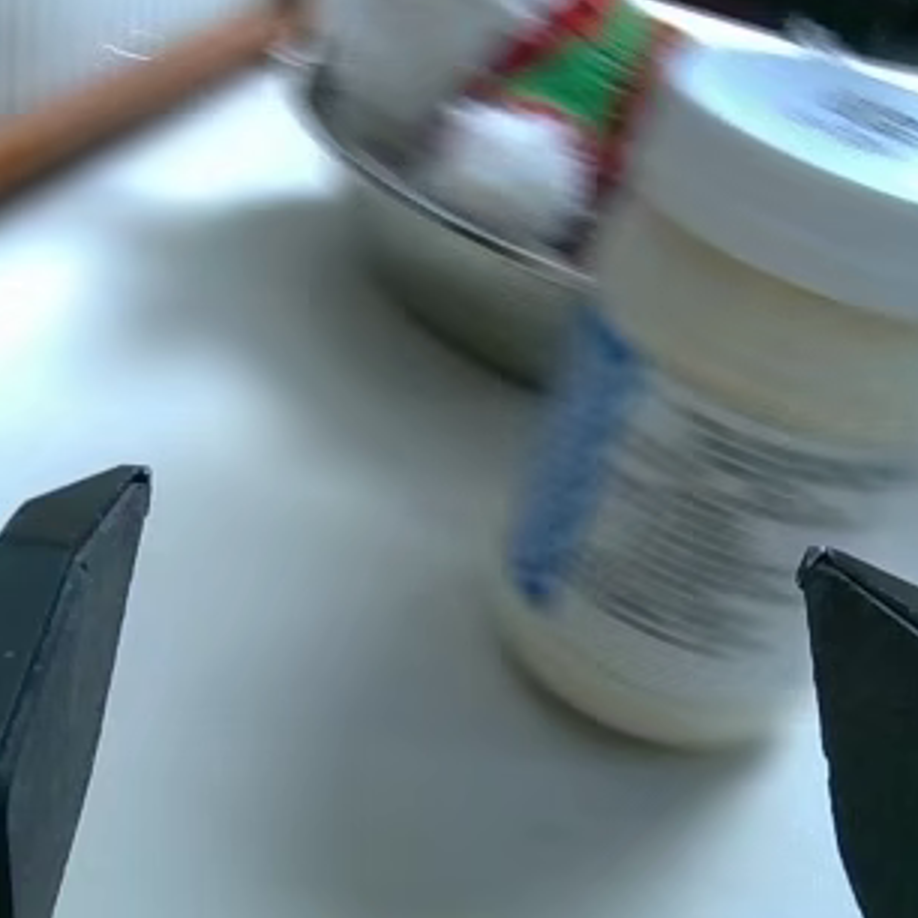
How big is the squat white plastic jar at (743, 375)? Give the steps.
Physical size ≈ 12.9 cm
Endpoints: (557, 693), (911, 90)
Apparent size = √((911 - 557)² + (693 - 90)²) = 699 px
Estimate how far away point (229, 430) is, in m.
0.30
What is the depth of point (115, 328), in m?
0.32
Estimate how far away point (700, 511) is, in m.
0.20
